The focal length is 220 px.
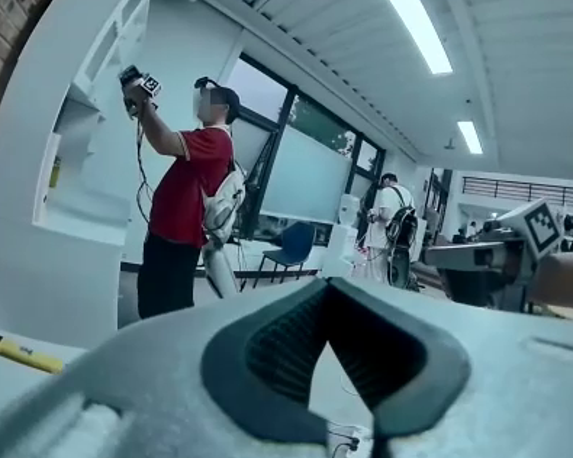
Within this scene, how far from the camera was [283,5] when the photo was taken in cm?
145.9

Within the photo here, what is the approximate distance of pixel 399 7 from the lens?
2.706 ft

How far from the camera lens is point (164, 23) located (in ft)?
4.394

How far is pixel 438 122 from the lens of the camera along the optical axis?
2637 mm

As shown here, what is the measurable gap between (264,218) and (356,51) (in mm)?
2416

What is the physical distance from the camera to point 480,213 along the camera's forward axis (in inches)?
146.39

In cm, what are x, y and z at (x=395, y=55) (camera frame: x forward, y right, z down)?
(166.0, 112.3, -182.7)

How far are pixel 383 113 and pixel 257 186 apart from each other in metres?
2.433

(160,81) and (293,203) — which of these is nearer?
(160,81)

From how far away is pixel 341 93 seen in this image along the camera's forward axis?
102.48 inches

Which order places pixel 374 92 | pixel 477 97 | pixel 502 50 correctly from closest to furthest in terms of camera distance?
pixel 502 50
pixel 477 97
pixel 374 92

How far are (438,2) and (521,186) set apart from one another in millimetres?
4491

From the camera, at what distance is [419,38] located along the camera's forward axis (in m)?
1.014

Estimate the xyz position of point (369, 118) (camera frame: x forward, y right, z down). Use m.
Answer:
(3.044, 1.315, -1.776)

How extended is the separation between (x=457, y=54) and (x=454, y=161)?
2888 millimetres

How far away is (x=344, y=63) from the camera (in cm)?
212.1

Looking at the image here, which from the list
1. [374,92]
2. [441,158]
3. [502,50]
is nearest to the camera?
[502,50]

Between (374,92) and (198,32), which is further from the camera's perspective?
(374,92)

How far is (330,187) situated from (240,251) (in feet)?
5.928

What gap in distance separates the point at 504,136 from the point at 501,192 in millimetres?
1814

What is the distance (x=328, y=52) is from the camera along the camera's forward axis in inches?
79.39

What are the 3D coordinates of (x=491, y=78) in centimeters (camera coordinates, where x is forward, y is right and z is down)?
(129.6, 211.4, -147.2)

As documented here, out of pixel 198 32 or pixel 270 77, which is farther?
pixel 270 77
